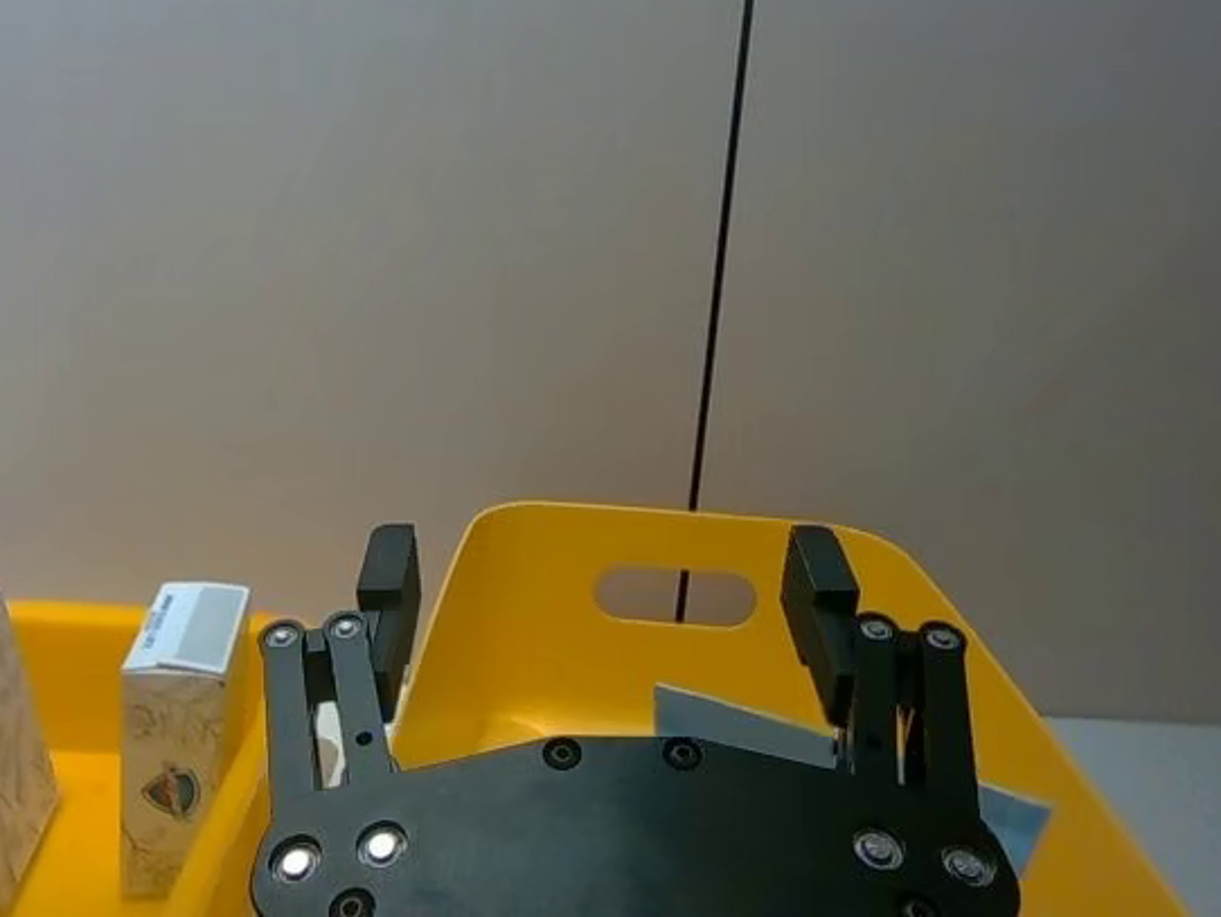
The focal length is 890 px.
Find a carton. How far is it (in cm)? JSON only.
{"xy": [181, 674], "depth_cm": 30.4}
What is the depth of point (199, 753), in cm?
31.3
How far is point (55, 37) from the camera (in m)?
0.394
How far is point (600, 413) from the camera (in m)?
0.442
